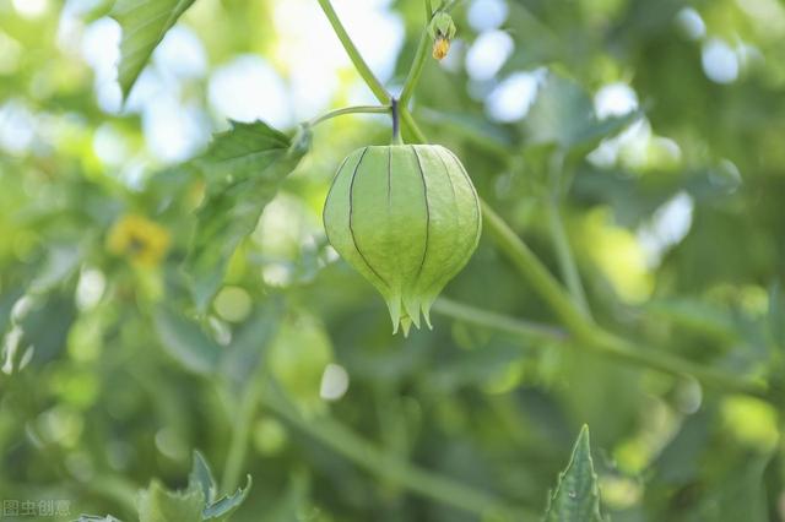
Prompt: How long is the green plant stem at x=562, y=233 please? Tell me briefly.
Response: About 0.046 m, I think.

Prompt: how wide the green plant stem at x=562, y=233 is? Tell me briefly.
Response: Approximately 0.004 m.

Prompt: How far does the camera sit from the green leaf at x=236, y=195? Tell me briefly.
Response: The depth is 0.372 m.

Prompt: Distance of the ribbed husk at x=405, y=223 from the lens? Tell me briefly.
Response: Approximately 0.335 m.

Prompt: Width across the ribbed husk at x=405, y=223, please. Tell me briefly.
Response: That'd be about 0.031 m.

Prompt: Is it the yellow flower at x=139, y=240 or the green plant stem at x=562, y=233 that's farther from the camera? Tell me briefly.
Response: The yellow flower is the more distant one.

Prompt: With the gripper opened to 0.009 m, will the yellow flower at x=139, y=240 fit between the fingers?
Response: no

